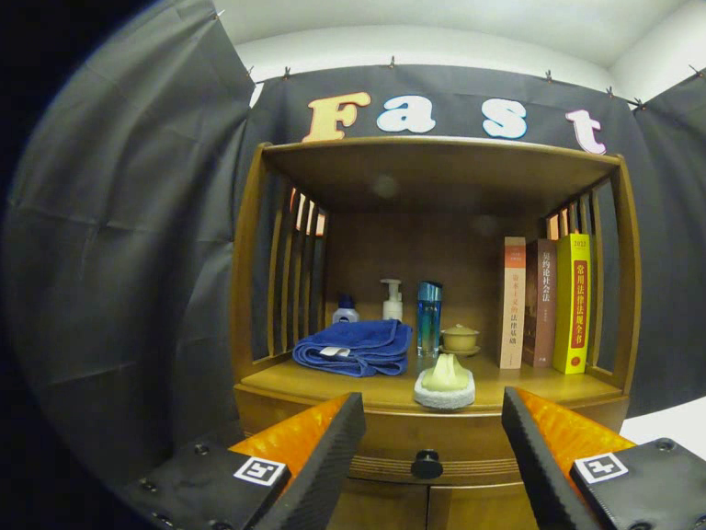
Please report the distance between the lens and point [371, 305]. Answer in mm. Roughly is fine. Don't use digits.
seven hundred fifty-six millimetres

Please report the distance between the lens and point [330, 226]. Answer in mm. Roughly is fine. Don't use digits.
eight hundred six millimetres

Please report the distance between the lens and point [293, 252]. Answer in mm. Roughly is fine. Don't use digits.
six hundred six millimetres

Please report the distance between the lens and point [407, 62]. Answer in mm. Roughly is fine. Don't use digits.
one thousand two hundred eighty-seven millimetres

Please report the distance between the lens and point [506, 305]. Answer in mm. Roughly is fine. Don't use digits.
five hundred seven millimetres

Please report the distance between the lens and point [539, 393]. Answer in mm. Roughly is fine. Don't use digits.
three hundred twenty-nine millimetres

